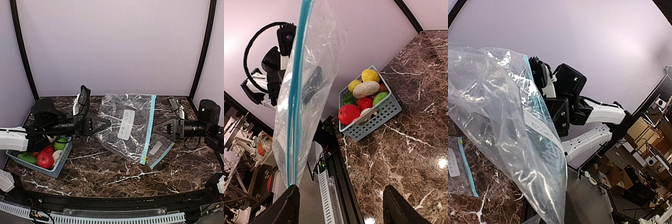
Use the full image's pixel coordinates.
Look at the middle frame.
Q: In terms of distance to the camera, which is greater: point x=324, y=165 or the basket seen at x=380, y=118?
A: point x=324, y=165
Q: In terms of distance to the camera, which is greater: point x=405, y=144 or point x=323, y=181?
A: point x=323, y=181
Q: In terms of distance to the camera, which is greater: point x=438, y=137 or point x=323, y=193?
A: point x=323, y=193
